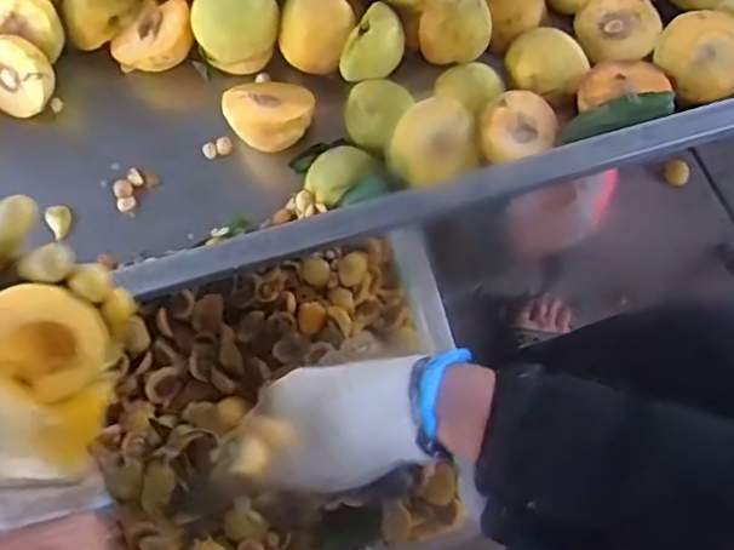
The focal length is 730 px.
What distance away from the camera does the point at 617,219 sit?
1.059 m

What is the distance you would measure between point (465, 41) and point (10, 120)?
1.205 feet

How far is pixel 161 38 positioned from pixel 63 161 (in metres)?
0.123

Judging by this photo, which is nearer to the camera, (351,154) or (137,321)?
(351,154)

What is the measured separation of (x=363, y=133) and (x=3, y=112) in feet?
0.957

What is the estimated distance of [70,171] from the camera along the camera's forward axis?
22.47 inches

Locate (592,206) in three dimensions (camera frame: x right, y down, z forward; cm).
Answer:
(22.8, -6.9, 74.0)

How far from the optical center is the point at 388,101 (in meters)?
0.560

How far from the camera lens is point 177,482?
2.270ft

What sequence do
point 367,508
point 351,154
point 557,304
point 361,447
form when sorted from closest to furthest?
point 361,447 < point 351,154 < point 367,508 < point 557,304

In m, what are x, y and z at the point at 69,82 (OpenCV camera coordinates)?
(-0.241, -0.156, 0.596)

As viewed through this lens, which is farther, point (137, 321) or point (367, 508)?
point (137, 321)

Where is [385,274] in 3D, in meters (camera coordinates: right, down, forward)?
(0.021, -0.001, 0.824)

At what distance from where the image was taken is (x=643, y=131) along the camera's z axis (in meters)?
0.520

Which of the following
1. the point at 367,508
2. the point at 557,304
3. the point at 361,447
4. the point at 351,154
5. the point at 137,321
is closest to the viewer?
the point at 361,447

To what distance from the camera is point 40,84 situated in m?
0.563

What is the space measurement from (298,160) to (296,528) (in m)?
0.348

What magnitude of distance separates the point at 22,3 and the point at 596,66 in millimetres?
442

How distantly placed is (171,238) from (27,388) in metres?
0.202

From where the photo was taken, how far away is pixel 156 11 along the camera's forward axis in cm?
57.8

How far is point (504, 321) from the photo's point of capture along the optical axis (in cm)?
92.7

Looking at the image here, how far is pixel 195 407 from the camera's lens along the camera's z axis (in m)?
0.721

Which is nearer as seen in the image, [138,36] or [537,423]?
[537,423]
